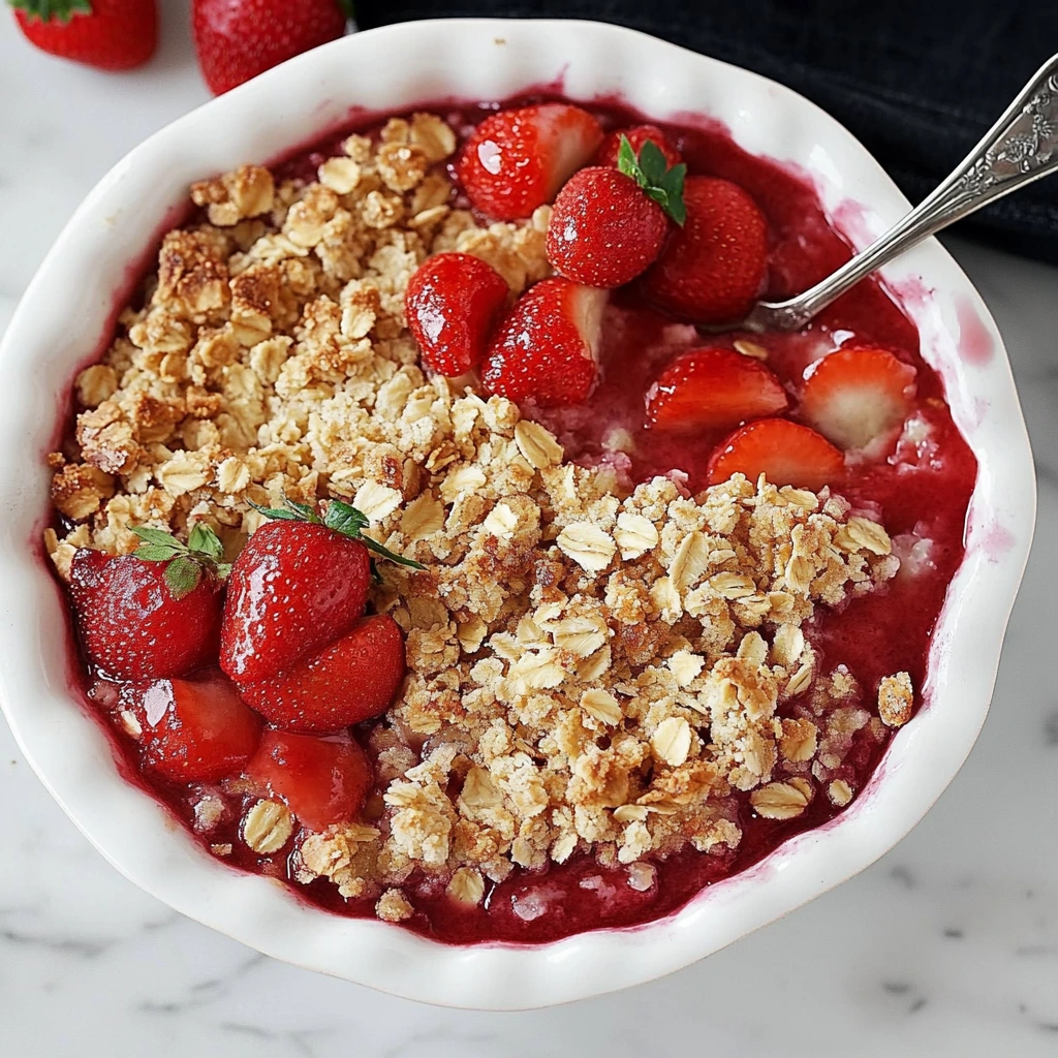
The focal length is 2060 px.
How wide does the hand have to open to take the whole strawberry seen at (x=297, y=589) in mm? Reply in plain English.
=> The real-world width of the whole strawberry seen at (x=297, y=589) is close to 26mm.
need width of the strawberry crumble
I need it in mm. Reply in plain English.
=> In reality, the strawberry crumble is 189mm wide.
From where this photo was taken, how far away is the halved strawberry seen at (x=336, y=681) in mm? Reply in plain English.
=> Seen from the camera, the halved strawberry seen at (x=336, y=681) lies at a depth of 412mm.
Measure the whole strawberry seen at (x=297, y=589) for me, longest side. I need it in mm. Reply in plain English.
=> The longest visible dimension of the whole strawberry seen at (x=297, y=589) is 41mm.
